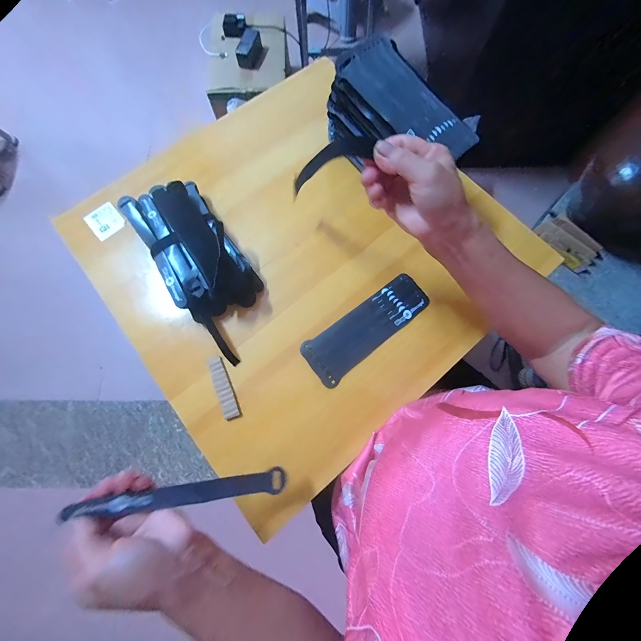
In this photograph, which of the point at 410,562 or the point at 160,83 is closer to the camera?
the point at 410,562

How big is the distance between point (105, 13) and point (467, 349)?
2632mm

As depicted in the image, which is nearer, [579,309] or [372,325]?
[579,309]

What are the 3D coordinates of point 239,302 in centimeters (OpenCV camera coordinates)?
(-11.9, -2.7, 40.5)

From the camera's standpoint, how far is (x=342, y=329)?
1.322 feet

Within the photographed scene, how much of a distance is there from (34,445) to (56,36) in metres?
2.240

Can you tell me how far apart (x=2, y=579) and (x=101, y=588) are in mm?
1418

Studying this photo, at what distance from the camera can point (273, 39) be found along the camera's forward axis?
1.036 meters

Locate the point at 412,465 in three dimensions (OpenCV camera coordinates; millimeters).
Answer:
(81, 127, 241)

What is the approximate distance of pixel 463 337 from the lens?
0.402 metres

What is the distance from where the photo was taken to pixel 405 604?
6.97 inches

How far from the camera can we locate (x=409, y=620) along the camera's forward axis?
0.170 metres

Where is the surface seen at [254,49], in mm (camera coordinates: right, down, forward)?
(-239, -982, 992)

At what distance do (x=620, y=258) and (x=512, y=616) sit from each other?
1.159 metres

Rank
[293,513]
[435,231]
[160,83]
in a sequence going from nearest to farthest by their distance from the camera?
[435,231], [293,513], [160,83]

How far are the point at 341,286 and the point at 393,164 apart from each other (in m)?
0.198

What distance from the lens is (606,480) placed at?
166 millimetres

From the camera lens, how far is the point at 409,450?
25.3 cm

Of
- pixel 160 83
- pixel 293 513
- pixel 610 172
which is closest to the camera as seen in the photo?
pixel 293 513

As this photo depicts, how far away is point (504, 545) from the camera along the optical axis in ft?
0.565

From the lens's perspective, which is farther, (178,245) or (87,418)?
(87,418)

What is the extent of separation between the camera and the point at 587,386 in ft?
0.830
